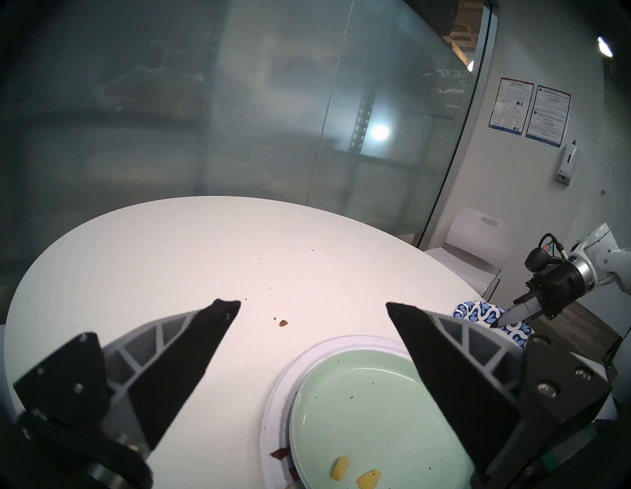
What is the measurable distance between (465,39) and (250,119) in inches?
65.74

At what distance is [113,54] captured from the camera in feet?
1.59

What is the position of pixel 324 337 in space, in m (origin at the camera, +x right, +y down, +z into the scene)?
(0.016, 0.130, 0.325)

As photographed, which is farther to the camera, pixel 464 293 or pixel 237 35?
pixel 237 35

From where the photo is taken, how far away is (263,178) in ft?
3.16

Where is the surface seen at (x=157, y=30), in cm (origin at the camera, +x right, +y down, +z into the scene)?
(-44.1, -59.9, 52.0)

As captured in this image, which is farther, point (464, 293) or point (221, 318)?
point (464, 293)

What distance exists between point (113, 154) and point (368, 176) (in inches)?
45.18

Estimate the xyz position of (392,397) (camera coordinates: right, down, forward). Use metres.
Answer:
(0.084, 0.166, 0.240)

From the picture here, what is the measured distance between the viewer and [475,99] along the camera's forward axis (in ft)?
5.23

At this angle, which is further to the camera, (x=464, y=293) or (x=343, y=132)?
(x=343, y=132)

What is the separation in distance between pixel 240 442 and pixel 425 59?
1.67 m

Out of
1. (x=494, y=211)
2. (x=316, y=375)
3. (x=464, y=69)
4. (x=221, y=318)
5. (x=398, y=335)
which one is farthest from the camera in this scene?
(x=494, y=211)

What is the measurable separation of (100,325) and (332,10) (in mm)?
1164

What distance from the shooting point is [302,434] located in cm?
18.6

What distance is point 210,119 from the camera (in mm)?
748

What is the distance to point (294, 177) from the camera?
1.04 meters

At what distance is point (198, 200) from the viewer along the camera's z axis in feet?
2.23

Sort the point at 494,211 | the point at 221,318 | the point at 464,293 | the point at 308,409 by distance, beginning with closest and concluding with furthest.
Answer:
1. the point at 221,318
2. the point at 308,409
3. the point at 464,293
4. the point at 494,211

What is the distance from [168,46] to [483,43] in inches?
84.12

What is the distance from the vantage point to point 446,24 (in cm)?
110.2

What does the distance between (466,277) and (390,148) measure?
40.59 inches

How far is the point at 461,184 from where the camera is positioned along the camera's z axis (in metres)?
1.84
